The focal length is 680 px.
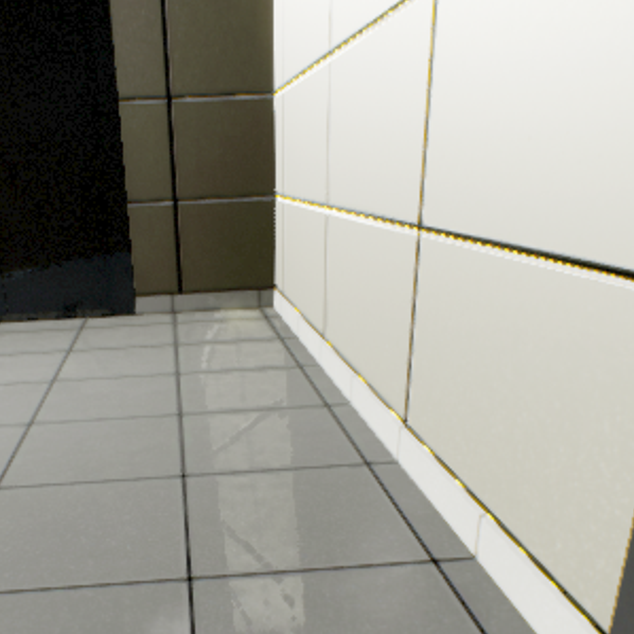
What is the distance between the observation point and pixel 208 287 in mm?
3967

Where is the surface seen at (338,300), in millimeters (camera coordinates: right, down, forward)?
(63, -43, 2564)

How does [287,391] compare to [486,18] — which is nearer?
[486,18]

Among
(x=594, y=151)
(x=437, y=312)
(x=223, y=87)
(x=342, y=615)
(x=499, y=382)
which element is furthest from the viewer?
(x=223, y=87)

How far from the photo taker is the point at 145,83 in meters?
3.70

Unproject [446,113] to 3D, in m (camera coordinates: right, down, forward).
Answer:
(0.25, -0.41, 1.59)

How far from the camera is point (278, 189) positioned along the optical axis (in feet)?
12.5

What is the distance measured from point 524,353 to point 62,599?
96 centimetres

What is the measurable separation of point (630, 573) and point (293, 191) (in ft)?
8.86

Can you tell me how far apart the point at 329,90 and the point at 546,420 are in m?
1.77

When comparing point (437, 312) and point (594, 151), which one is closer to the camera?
point (594, 151)

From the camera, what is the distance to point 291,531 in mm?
1471

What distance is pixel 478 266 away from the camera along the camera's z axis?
56.3 inches

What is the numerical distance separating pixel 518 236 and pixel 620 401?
39cm

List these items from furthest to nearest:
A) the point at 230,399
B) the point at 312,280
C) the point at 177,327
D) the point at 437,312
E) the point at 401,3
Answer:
the point at 177,327
the point at 312,280
the point at 230,399
the point at 401,3
the point at 437,312

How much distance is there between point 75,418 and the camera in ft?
7.14

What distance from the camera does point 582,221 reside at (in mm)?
1098

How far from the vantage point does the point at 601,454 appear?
1.03m

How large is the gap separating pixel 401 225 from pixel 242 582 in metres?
1.02

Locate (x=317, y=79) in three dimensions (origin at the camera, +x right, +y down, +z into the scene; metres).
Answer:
(-0.03, -0.86, 2.83)

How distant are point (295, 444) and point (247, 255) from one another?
7.05ft

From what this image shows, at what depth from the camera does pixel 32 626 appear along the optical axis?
1090 mm
